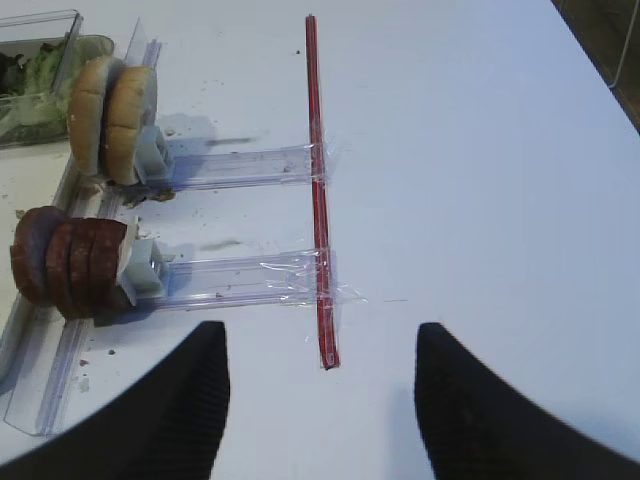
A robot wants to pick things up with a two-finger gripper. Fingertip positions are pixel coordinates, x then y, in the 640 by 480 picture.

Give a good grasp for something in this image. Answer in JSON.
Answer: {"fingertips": [[60, 127], [172, 98]]}

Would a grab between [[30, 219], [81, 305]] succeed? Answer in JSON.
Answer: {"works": false, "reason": "slips"}

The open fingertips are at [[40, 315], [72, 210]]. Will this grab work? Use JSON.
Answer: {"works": true}

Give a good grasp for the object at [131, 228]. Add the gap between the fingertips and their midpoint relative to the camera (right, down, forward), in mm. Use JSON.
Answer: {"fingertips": [[92, 327], [111, 208]], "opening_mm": 90, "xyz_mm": [-138, 24, 308]}

